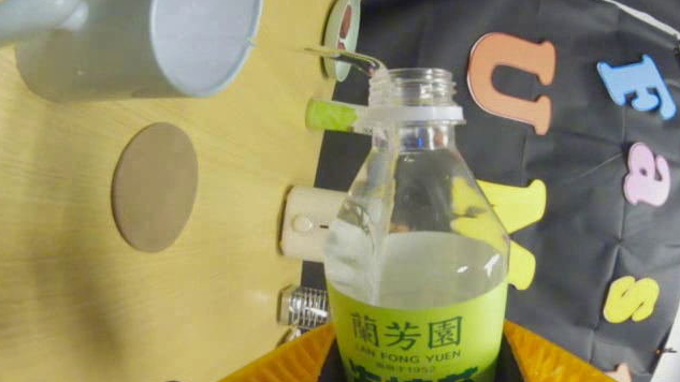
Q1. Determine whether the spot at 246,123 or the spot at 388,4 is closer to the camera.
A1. the spot at 246,123

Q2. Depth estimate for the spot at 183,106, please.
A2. 24.4 cm

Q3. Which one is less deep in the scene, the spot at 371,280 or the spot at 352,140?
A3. the spot at 371,280

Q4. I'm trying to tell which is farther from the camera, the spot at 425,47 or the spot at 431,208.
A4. the spot at 425,47

